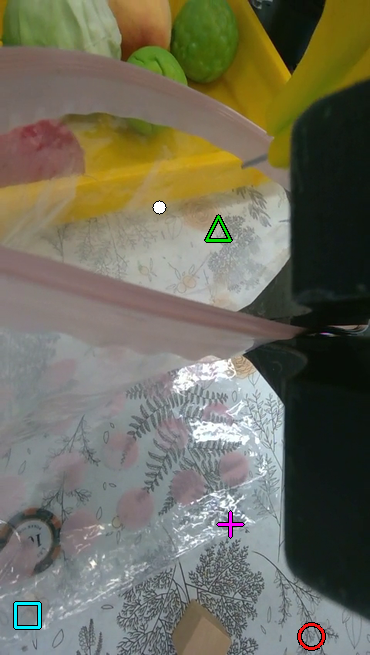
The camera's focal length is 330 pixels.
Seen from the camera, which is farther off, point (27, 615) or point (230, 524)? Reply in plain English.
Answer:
When point (27, 615) and point (230, 524) are compared by camera distance, the farther is point (230, 524).
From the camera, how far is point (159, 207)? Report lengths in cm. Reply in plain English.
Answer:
Along the camera's viewing axis, point (159, 207) is 32.0 centimeters out.
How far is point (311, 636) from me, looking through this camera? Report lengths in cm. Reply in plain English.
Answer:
Point (311, 636) has a depth from the camera of 24.2 centimeters.
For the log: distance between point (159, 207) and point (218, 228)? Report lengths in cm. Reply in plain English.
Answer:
distance from point (159, 207) to point (218, 228) is roughly 6.2 centimeters
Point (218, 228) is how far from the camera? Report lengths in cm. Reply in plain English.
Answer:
Relative to the camera, point (218, 228) sits at a depth of 33.1 centimeters.
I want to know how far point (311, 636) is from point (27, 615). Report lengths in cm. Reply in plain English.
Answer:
Point (311, 636) and point (27, 615) are 20.0 centimeters apart.
